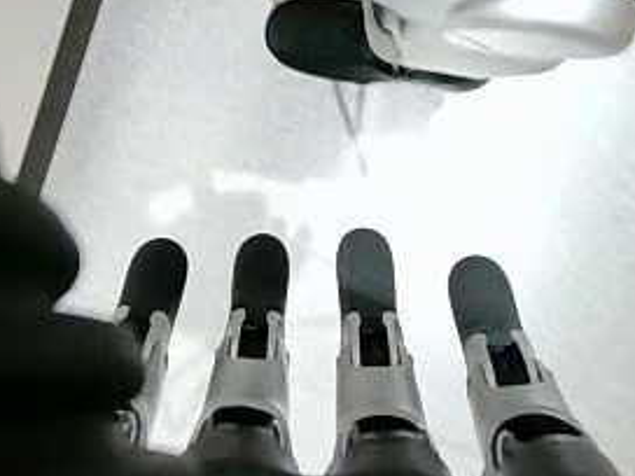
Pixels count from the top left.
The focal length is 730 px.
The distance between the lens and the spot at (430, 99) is 57.4 cm.
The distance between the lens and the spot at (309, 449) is 61.4 cm.
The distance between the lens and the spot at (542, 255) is 59.6 cm.
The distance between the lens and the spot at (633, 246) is 59.4 cm.
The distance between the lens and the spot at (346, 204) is 58.4 cm.
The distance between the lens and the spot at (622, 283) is 59.8 cm.
